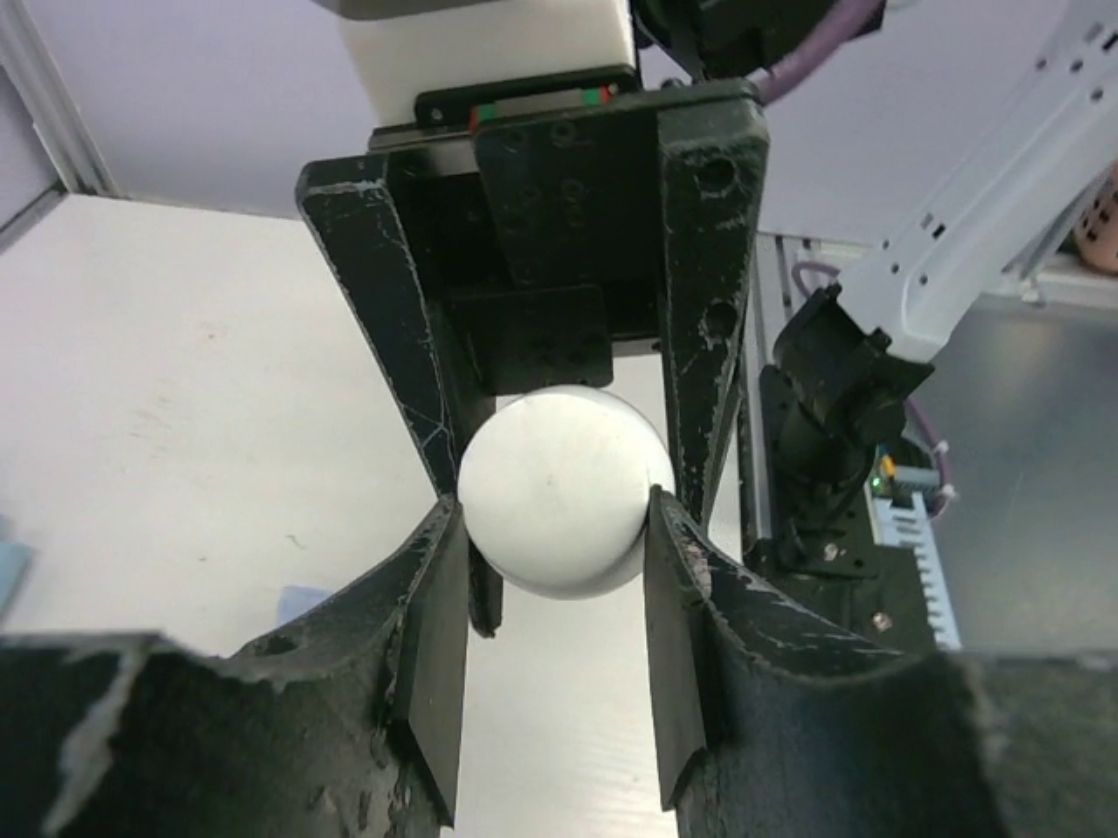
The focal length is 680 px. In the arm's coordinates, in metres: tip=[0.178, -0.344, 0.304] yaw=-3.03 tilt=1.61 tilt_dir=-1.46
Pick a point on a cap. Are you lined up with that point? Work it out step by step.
Cap: at (563, 489)
Going straight down, the gripper lands at: (559, 505)
Error right in the image: about 0.001 m
Error up in the image: about -0.005 m (as if seen from straight overhead; perspective puts the point's pixel above the landing spot)
Image right, in the arm's axes = (cos(yaw), sin(yaw)) = (cos(-3.03), sin(-3.03)) = (-0.994, -0.111)
Image up, in the arm's axes = (-sin(yaw), cos(yaw)) = (0.111, -0.994)
Move = error right * image right + error up * image up = 0.001 * (-0.994, -0.111) + (-0.005) * (0.111, -0.994) = (-0.002, 0.005) m
New position = tip + move = (0.178, -0.344) + (-0.002, 0.005) = (0.176, -0.339) m
Distance to move = sqrt((-0.002)^2 + 0.005^2) = 0.005 m
Lined up (within 0.02 m)? 0.005 < 0.02, so yes
